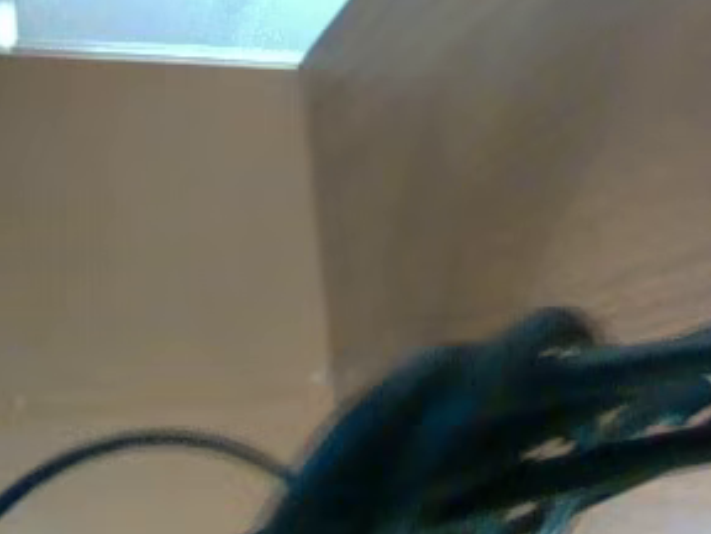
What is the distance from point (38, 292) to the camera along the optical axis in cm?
90.2

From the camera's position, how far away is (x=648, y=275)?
20.47 inches

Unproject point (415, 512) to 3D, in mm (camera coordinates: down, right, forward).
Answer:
(37, 9, 120)

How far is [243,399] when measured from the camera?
3.190 feet

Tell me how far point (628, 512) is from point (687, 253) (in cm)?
17.8

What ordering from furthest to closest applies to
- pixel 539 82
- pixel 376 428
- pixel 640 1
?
pixel 539 82 → pixel 640 1 → pixel 376 428

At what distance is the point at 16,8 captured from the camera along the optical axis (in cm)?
88.6

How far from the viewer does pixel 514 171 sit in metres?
0.649

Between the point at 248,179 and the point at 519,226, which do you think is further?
the point at 248,179

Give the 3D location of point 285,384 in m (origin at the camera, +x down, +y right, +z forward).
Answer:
(0.148, -0.089, 0.997)

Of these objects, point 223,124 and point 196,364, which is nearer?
point 196,364

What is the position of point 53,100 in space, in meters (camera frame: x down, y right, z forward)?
(-0.202, -0.369, 0.962)

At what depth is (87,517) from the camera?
87.0cm

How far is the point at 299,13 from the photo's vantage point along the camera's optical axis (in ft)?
3.161

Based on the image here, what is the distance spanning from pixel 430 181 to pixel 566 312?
0.748 feet

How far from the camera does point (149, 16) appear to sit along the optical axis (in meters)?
0.932

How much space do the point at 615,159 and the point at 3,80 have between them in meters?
0.732

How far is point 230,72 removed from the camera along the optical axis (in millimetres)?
1057

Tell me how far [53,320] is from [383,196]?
404mm

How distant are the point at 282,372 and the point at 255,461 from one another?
115 millimetres

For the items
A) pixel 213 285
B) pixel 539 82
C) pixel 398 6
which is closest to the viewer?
pixel 539 82

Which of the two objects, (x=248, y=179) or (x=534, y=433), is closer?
(x=534, y=433)

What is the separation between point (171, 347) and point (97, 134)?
0.907ft
